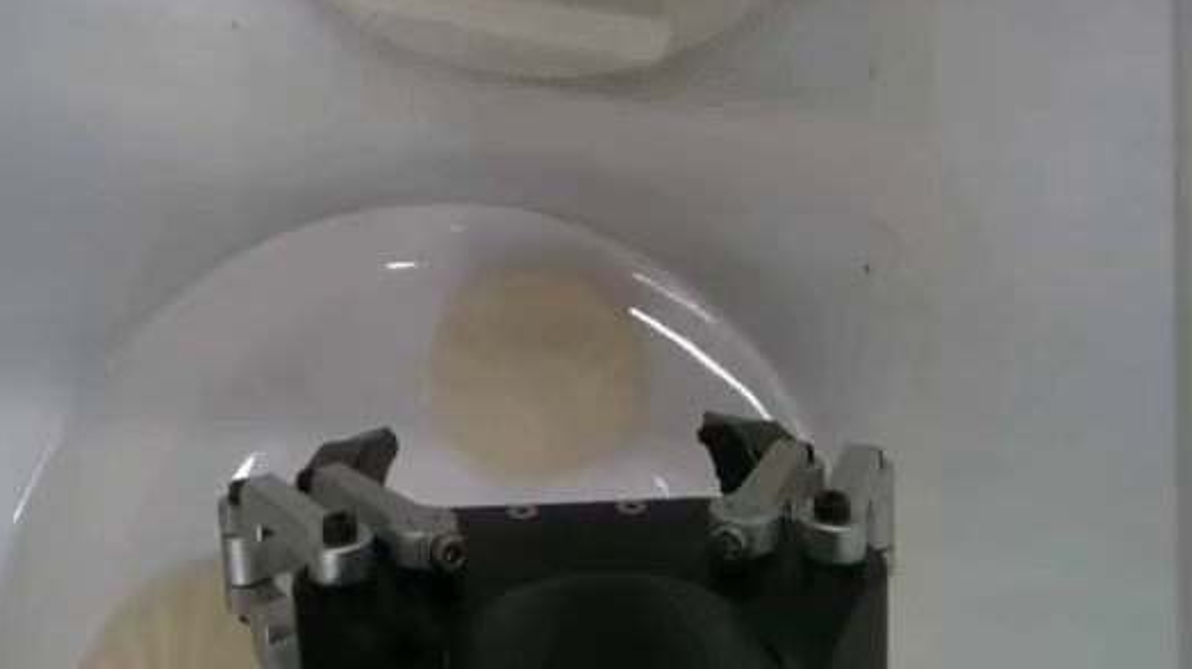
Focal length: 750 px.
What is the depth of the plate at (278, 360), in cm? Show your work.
Physical size ~ 27.7 cm
Edge pixels: (33, 489), (711, 302)
Size in the image = sqrt((711 - 33)**2 + (489 - 302)**2) = 703 px
Distance = focal length * physical size / size in the image = 750 * 27.7 / 703 = 29.6 cm
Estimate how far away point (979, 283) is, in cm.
35.0
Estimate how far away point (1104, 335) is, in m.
0.354
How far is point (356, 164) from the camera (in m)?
0.318
